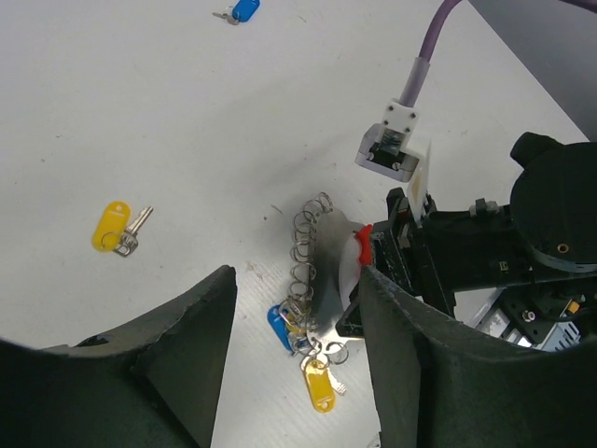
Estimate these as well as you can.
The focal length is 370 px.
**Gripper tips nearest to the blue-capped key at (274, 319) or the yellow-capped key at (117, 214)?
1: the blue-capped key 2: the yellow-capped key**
1

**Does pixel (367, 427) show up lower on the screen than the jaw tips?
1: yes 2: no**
1

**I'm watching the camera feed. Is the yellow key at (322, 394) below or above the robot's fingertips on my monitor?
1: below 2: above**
1

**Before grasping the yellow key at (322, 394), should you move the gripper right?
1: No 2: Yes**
2

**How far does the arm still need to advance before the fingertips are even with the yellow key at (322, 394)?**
0.017 m

